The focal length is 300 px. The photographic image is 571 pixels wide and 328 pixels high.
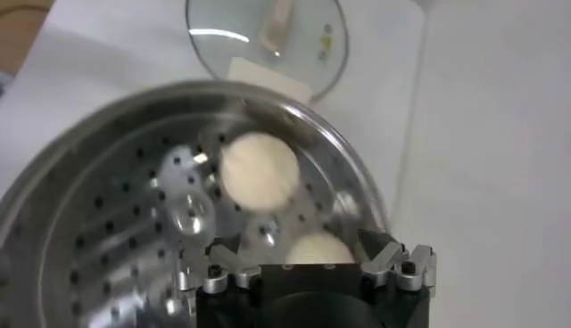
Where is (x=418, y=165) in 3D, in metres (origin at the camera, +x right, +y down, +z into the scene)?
(0.243, -0.008, 0.545)

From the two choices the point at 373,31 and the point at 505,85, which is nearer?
the point at 505,85

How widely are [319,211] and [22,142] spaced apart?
38.4 centimetres

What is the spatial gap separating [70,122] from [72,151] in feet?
0.776

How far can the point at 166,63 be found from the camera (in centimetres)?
44.1

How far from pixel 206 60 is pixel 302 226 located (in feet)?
1.024

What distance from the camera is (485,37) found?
485 millimetres

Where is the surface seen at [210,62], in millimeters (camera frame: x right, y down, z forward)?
(-122, -168, 461)

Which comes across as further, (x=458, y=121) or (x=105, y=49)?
(x=458, y=121)

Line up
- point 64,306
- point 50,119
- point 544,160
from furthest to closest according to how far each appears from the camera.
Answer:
point 544,160 > point 50,119 > point 64,306

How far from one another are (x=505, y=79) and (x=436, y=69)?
0.122 meters

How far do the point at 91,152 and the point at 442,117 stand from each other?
22.16 inches

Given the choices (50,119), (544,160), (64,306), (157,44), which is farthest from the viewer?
(544,160)

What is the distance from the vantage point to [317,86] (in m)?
0.512

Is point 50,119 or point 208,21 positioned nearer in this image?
point 50,119

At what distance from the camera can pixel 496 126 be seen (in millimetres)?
546

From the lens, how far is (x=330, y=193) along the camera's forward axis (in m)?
0.319

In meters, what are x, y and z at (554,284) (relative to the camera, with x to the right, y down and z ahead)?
(0.558, 0.241, 0.610)

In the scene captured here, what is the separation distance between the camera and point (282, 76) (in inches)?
10.82

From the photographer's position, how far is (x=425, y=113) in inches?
22.18

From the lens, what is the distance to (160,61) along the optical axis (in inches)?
17.26

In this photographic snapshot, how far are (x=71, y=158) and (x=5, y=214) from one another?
2.05 inches

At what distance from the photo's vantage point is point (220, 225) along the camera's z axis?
288 mm
